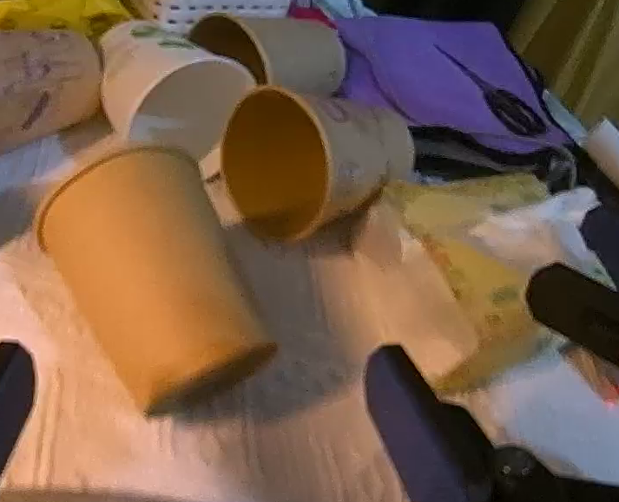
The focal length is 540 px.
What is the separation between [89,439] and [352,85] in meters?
0.27

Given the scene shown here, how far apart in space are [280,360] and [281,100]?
0.369 ft

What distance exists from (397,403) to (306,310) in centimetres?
13.2

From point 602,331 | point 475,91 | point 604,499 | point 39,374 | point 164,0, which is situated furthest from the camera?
point 475,91

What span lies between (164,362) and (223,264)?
3.8cm

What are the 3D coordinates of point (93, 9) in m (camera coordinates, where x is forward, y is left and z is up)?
(0.260, 0.118, 0.137)

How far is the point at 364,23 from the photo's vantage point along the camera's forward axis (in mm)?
382

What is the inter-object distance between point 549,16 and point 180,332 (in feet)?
2.98

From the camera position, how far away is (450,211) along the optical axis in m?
0.24

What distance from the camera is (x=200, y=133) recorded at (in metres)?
0.26

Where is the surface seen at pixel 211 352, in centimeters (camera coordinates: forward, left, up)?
(15.1, 2.8, -3.0)

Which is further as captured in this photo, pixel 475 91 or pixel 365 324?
pixel 475 91

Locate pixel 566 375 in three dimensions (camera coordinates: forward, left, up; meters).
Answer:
(0.268, -0.147, -0.070)

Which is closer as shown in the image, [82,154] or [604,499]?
[604,499]

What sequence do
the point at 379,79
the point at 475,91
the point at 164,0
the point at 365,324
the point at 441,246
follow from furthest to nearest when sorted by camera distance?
1. the point at 475,91
2. the point at 379,79
3. the point at 164,0
4. the point at 365,324
5. the point at 441,246

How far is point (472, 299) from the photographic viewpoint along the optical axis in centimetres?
20.5

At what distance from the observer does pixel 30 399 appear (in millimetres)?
103

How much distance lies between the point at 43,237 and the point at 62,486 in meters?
0.09

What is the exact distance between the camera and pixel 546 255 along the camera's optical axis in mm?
225

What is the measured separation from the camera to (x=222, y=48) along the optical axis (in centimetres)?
28.2

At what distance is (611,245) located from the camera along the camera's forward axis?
0.18 metres

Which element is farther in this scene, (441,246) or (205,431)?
(441,246)

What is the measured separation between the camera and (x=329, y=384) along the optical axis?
21.5 cm
